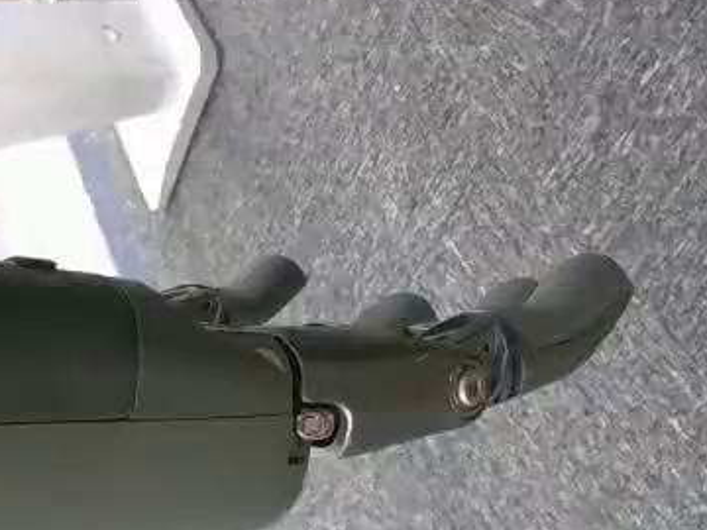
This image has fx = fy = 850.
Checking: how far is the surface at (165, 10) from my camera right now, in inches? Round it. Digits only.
45
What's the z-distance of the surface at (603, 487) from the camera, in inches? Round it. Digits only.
25
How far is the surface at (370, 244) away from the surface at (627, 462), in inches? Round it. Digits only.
13
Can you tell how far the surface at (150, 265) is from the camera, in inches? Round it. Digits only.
50
